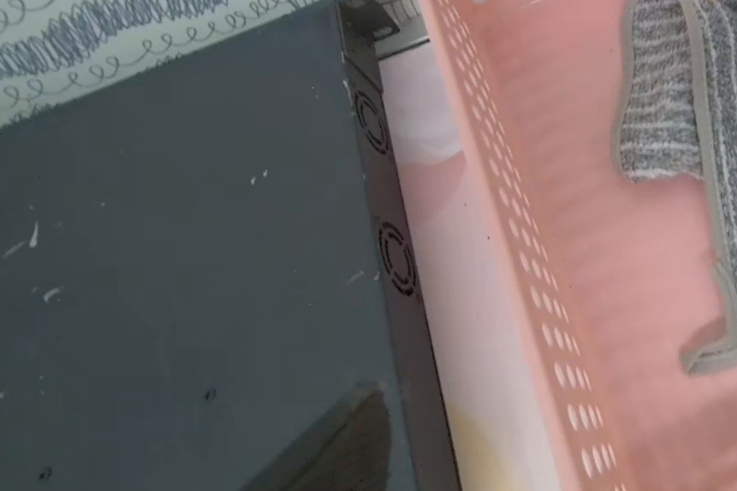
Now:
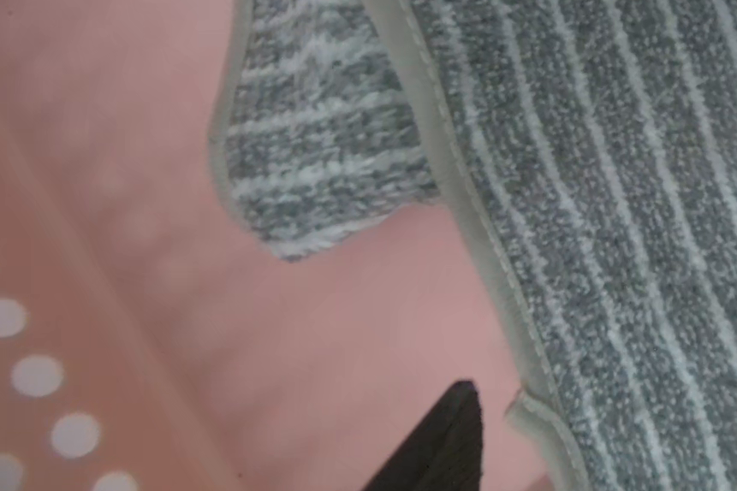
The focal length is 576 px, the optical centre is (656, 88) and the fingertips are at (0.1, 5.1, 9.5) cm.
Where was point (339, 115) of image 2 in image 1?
[671, 127]
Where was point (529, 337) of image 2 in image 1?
[723, 242]
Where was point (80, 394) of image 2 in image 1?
[532, 222]
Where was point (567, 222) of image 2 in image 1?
out of view
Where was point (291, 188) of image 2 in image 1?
[647, 149]
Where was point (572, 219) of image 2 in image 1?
out of view
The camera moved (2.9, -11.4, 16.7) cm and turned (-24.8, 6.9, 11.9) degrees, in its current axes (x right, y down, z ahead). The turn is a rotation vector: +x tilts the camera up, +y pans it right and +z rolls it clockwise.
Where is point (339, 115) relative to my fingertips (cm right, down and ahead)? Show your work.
Same point in image 1: (671, 127)
Lens distortion: small
Without the rotation = (671, 127) rotated by (24.8, -6.9, -11.9) degrees = (580, -128)
Disparity in y = -128 - 115 = -243 px
Pixels from centre = -128 - 88 = -216 px
Depth = (focal length * move down - pixels from centre * move ahead) / disparity = (576 * (-11.4) - (-216) * 16.7) / (-243) = (-6566.4 - (-3607.2)) / (-243) = -2959.2 / (-243) = 12.2 cm
Right of the camera = (x - centre x) * depth / focal length = (339 - 656) * 12.2 / 576 = -6.7 cm
Down from the camera = (y - centre y) * depth / focal length = (115 - 88) * 12.2 / 576 = 0.6 cm
Offset = (right, down, depth) - fingertips = (-6.7, 0.6, 12.2) - (0.1, 5.1, 9.5) = (-6.8, -4.5, 2.7) cm
If I closed now, would that point be between the fingertips? no
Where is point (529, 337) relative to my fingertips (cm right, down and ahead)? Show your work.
Same point in image 1: (723, 242)
Lens distortion: small
Without the rotation = (723, 242) rotated by (24.8, -6.9, -11.9) degrees = (656, -20)
Disparity in y = -20 - 337 = -357 px
Pixels from centre = -20 - 88 = -108 px
Depth = (focal length * move down - pixels from centre * move ahead) / disparity = (576 * (-11.4) - (-108) * 16.7) / (-357) = (-6566.4 - (-1803.6)) / (-357) = -4762.8 / (-357) = 13.3 cm
Right of the camera ~ -2.9 cm
Down from the camera ~ 5.4 cm
Offset = (right, down, depth) - fingertips = (-2.9, 5.4, 13.3) - (0.1, 5.1, 9.5) = (-3.0, 0.3, 3.8) cm
If I closed now, would that point be between the fingertips? no
